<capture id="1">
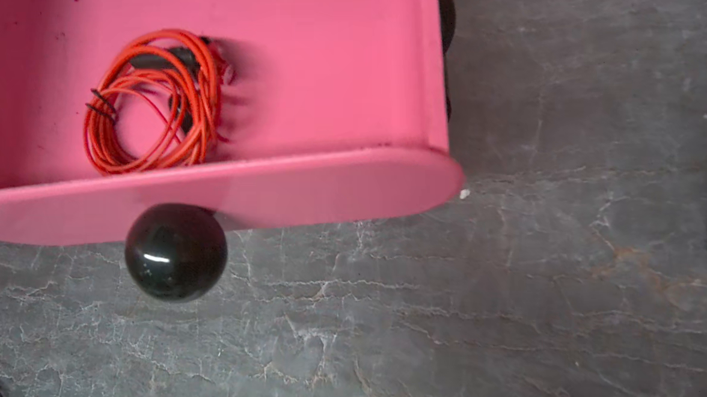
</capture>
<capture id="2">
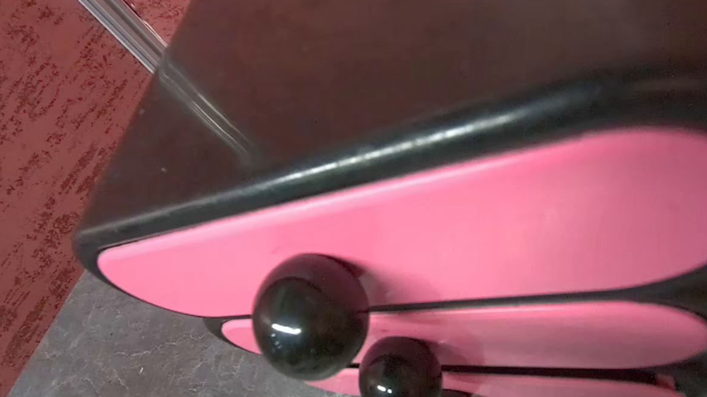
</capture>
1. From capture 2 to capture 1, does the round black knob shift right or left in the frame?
left
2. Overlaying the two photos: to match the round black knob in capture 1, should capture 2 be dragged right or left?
left
